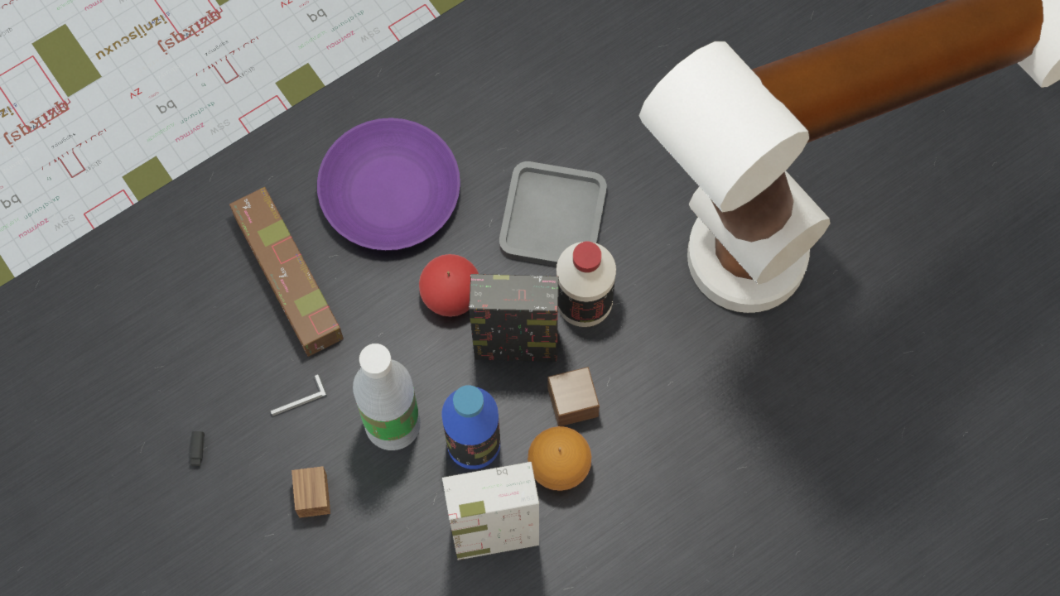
- How far is the spot at (140,301) from where the picture was taken? Answer in m. Answer in a sentence.
- The spot at (140,301) appears at a camera distance of 2.09m.
- Kindly provide the distance between the tray near (550,211) and the hex key near (303,400). Answer in m. Answer in a sentence.
- The 3D distance between the tray near (550,211) and the hex key near (303,400) comes to 0.35m.
- What is the direct line distance between the box near (286,271) and the spot at (370,135)? Answer in m. Answer in a sentence.
- In the real scene, the box near (286,271) and the spot at (370,135) are separated by 0.19m, point to point.
- Can you tell how far the hex key near (303,400) is from the camera? Answer in m. Answer in a sentence.
- From the lens, the hex key near (303,400) is about 2.05m away.
- Quick one: depth of the spot at (996,240)? Answer in m. Answer in a sentence.
- From where the picture was taken, the spot at (996,240) is about 2.11m away.
- At what distance from the camera does the bowl near (388,184) appear? Answer in m. Answer in a sentence.
- From the viewpoint of this photo, the bowl near (388,184) is 2.13m away.
- how far apart the spot at (426,130) and the bowl near (388,184)
Answer in m. Answer in a sentence.
- The segment joining the spot at (426,130) and the bowl near (388,184) has a length of 0.07m.
